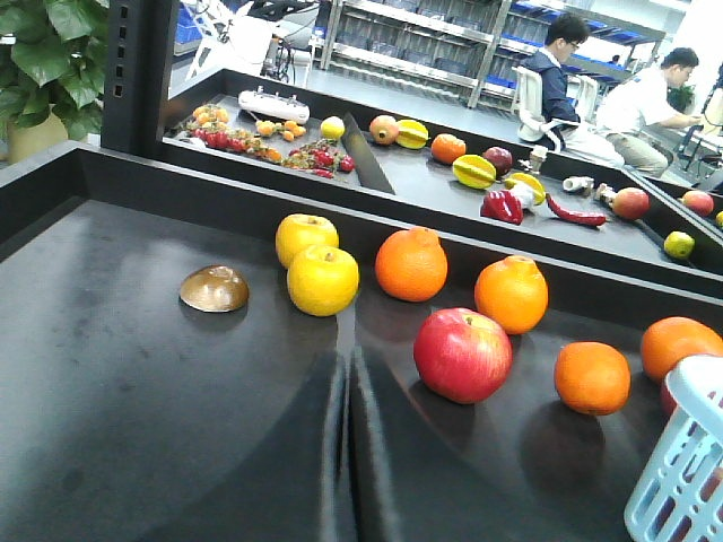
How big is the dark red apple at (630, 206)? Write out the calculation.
True span ≈ 7.6 cm
Edges: (630, 188), (630, 219)
Apparent span = 219 - 188 = 31 px
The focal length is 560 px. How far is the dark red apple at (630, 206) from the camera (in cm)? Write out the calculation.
Distance = focal length · true span / apparent span = 560 · 7.6 / 31 = 137.3 cm
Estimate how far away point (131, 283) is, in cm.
60.6
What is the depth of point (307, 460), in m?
0.075
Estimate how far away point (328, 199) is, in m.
0.877
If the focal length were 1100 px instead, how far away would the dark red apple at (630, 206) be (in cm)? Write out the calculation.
Distance = focal length · true span / apparent span = 1100 · 7.6 / 31 = 269.7 cm
